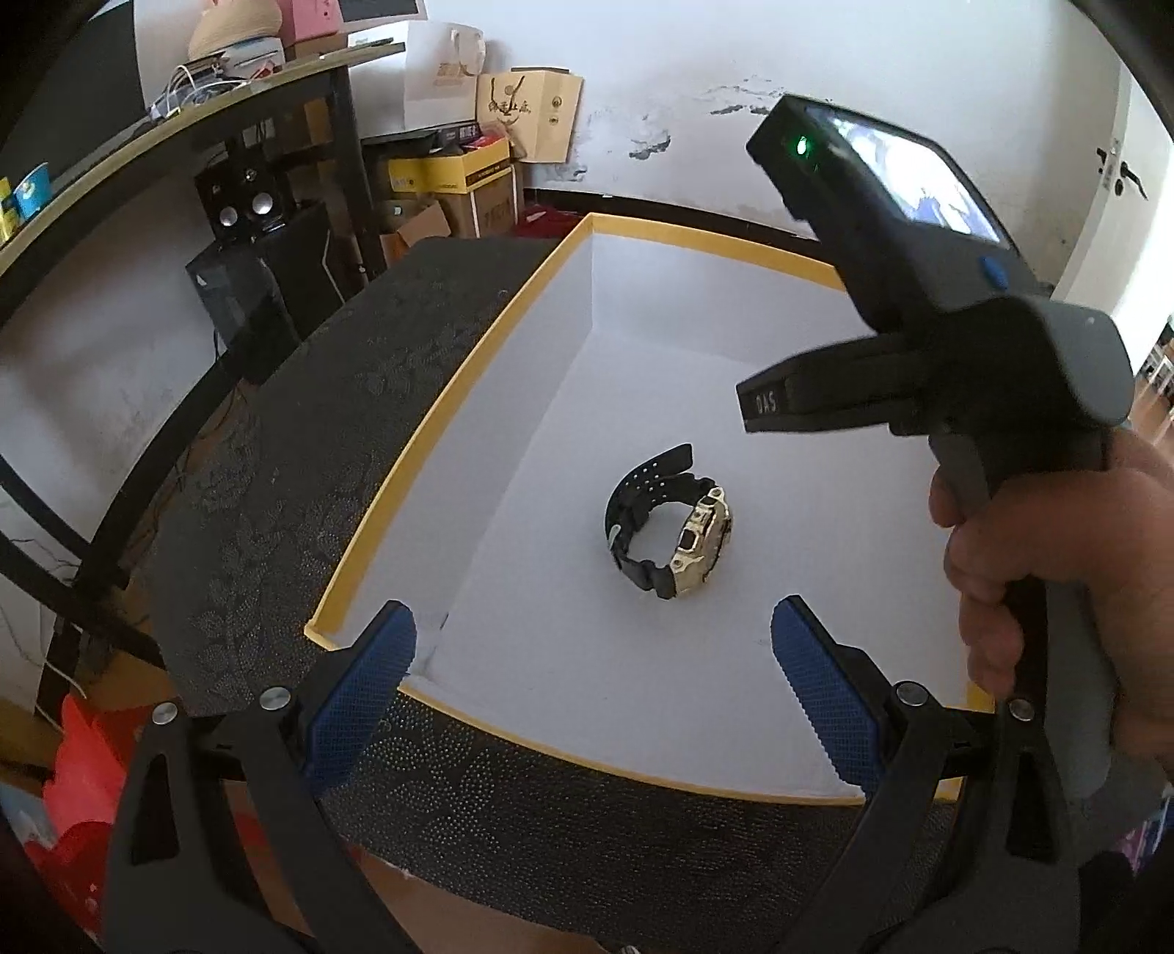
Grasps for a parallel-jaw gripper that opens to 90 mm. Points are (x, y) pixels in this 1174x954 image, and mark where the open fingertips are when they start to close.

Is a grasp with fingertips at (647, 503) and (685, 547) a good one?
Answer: No

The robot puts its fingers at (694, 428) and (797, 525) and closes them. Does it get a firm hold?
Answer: No

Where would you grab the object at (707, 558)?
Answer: [[592, 522], [743, 525]]

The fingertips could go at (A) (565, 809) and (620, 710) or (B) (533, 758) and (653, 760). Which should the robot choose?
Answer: A

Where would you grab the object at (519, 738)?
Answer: [[606, 801], [628, 735]]

